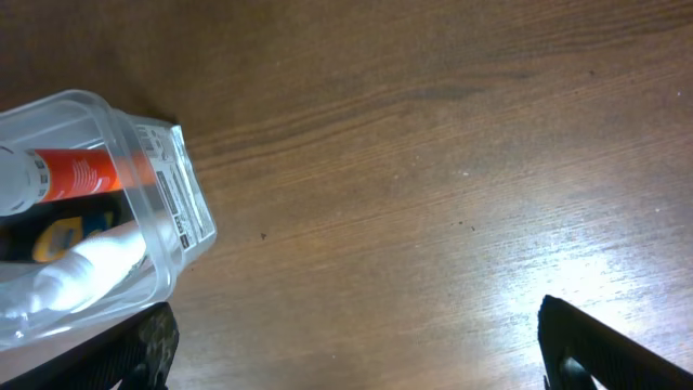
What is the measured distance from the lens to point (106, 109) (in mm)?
198

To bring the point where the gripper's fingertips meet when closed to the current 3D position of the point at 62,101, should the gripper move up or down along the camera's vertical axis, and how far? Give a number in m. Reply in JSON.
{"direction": "up", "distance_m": 0.086}

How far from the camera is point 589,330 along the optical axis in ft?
0.236

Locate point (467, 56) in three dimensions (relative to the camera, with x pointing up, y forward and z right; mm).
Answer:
(105, 269, 95)

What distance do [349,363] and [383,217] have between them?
5.42 inches

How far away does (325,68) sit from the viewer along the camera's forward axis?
27.8 centimetres

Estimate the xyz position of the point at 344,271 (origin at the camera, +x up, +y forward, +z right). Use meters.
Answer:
(-0.066, 0.301, 0.001)

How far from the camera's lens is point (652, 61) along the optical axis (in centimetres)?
26.0

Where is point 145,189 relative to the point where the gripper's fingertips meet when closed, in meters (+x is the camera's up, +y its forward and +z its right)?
(0.038, 0.116, -0.119)

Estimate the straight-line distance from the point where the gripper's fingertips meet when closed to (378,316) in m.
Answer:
0.225

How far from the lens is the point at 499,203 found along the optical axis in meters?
0.284

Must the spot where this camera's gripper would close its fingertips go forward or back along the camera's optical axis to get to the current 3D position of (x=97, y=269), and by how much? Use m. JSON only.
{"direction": "forward", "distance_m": 0.110}

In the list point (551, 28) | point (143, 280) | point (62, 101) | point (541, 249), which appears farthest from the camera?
point (541, 249)

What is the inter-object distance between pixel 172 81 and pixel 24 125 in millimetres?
108

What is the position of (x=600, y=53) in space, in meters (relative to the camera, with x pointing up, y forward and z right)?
(0.106, 0.262, 0.193)

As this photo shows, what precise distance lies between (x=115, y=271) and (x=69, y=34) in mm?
214

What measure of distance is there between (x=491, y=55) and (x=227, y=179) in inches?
9.13

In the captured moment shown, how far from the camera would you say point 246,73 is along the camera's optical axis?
28.2 cm

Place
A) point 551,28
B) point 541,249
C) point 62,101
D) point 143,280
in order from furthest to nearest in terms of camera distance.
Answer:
point 541,249 > point 551,28 > point 143,280 > point 62,101

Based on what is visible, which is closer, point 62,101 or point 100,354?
point 100,354

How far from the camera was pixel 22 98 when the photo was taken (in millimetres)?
299

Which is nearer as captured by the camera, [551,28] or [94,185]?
[94,185]

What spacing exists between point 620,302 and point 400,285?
18.3 cm

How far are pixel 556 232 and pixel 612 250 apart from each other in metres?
0.048

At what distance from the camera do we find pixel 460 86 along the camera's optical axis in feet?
0.893

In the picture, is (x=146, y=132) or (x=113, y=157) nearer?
(x=113, y=157)

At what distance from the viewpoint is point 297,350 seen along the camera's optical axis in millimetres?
316
